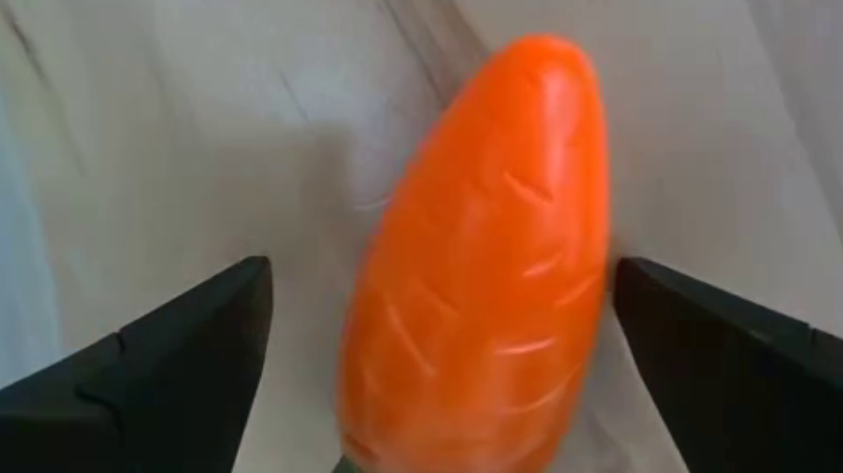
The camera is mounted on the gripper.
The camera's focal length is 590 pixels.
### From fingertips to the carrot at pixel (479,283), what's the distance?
Around 0.022 metres.

